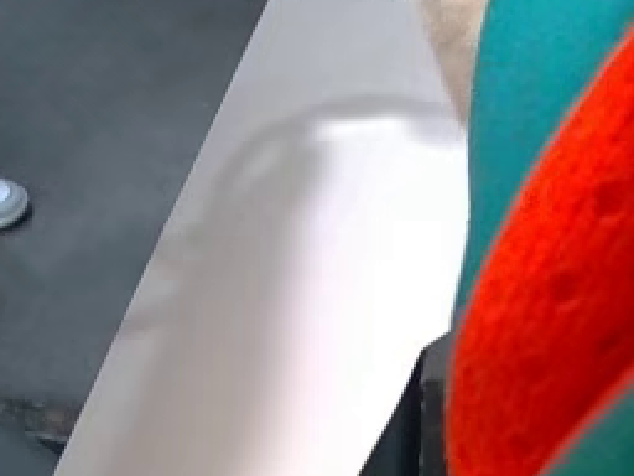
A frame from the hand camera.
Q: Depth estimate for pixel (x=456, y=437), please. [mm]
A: Around 64 millimeters.
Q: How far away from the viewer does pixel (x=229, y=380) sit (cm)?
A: I'd say 32 centimeters.
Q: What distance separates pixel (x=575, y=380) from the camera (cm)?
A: Approximately 6 centimeters.
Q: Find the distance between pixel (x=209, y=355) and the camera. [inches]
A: I'd say 13 inches.
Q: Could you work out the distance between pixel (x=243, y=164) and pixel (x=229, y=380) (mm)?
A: Roughly 95 millimeters.
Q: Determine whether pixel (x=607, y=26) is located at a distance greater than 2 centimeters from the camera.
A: Yes
